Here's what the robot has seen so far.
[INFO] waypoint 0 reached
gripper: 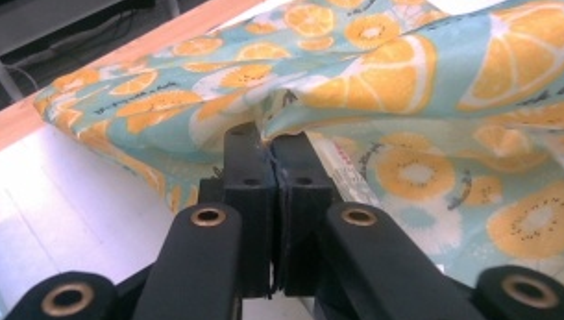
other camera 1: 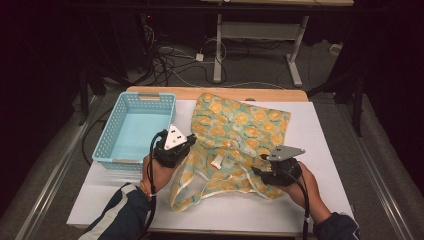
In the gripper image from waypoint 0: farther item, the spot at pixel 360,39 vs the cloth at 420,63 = The spot at pixel 360,39
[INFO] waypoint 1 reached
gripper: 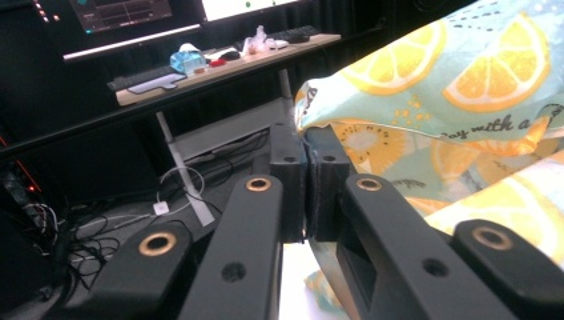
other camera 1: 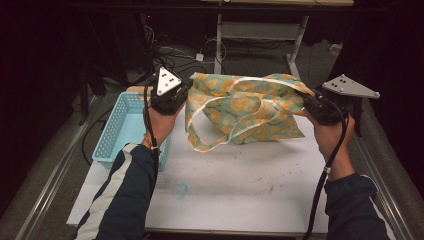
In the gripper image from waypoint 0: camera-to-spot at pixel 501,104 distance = 5.0 in
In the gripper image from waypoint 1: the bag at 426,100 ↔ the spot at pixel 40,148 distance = 40.2 in
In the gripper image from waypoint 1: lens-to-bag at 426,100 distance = 4.3 in
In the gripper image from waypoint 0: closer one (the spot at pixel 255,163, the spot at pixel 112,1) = The spot at pixel 255,163
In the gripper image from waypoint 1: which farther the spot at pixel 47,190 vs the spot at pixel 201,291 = The spot at pixel 47,190
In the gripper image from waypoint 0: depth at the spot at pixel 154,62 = 14.0 in
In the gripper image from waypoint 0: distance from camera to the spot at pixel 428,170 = 5.6 in
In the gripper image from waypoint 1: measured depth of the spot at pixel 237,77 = 41.6 in
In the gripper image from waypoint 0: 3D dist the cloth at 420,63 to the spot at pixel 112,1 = 70.4 in
